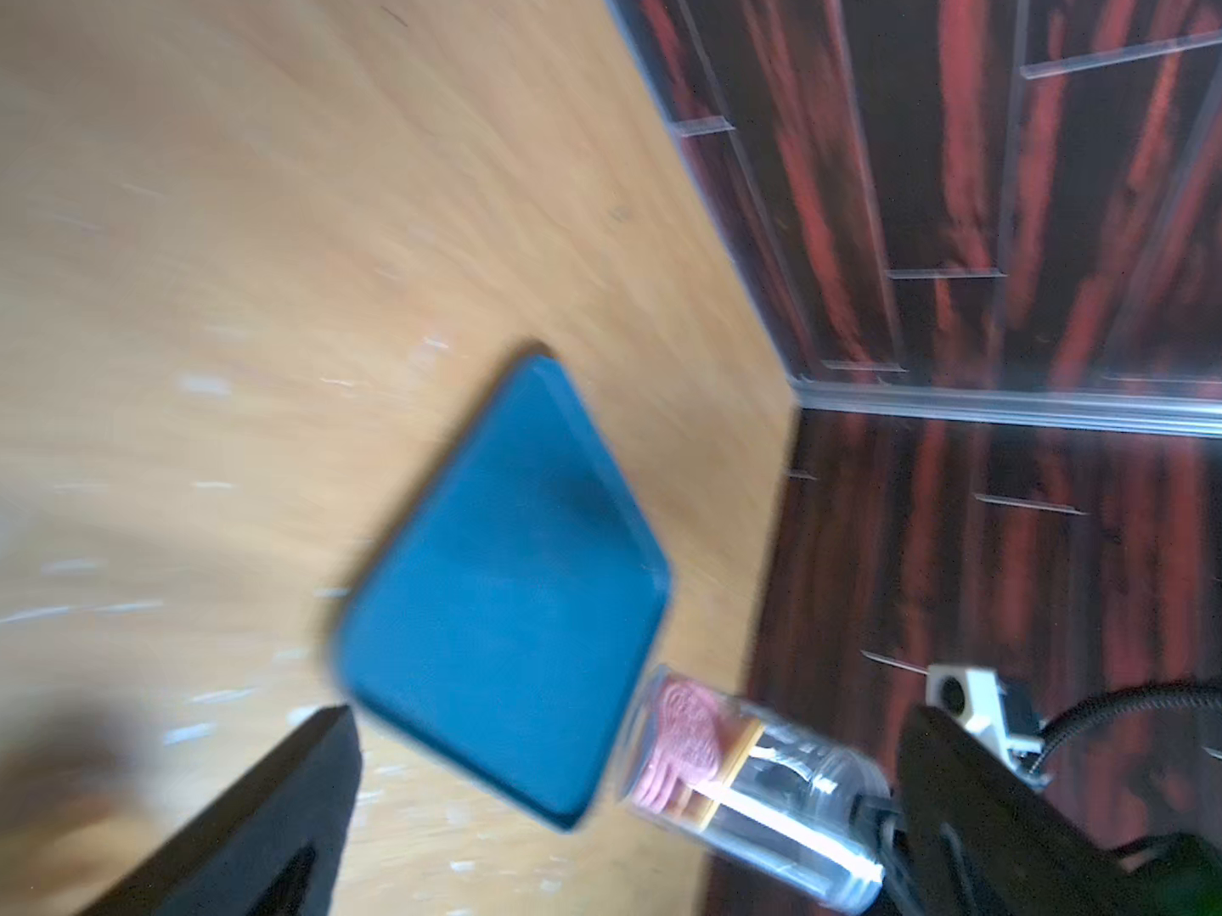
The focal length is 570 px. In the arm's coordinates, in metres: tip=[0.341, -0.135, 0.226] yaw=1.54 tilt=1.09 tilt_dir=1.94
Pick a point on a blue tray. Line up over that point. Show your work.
Blue tray: pixel (504, 613)
Going straight down, the gripper lands at: (91, 532)
Error right in the picture ~ 0.201 m
Error up in the picture ~ -0.107 m
Picture right, in the arm's axes = (cos(yaw), sin(yaw)) = (cos(1.54), sin(1.54)) = (0.031, 1.000)
Picture up, in the arm's axes = (-sin(yaw), cos(yaw)) = (-1.000, 0.031)
Move = error right * picture right + error up * picture up = 0.201 * (0.031, 1.000) + (-0.107) * (-1.000, 0.031) = (0.113, 0.198) m
New position = tip + move = (0.341, -0.135) + (0.113, 0.198) = (0.454, 0.063) m
Distance to move = sqrt(0.113**2 + 0.198**2) = 0.228 m
Already lined up (within 0.02 m)? 0.228 >= 0.02, so no
